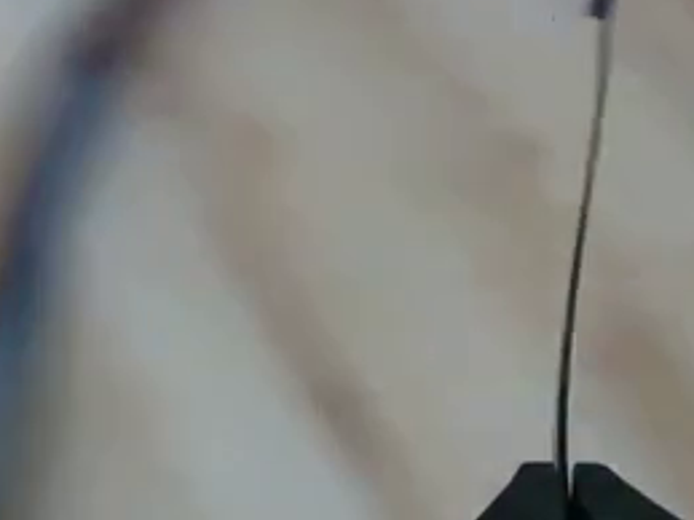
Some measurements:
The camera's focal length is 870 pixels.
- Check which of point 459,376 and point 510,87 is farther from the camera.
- Point 510,87.
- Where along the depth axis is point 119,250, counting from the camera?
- 0.252m.
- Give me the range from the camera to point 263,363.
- 0.233m.
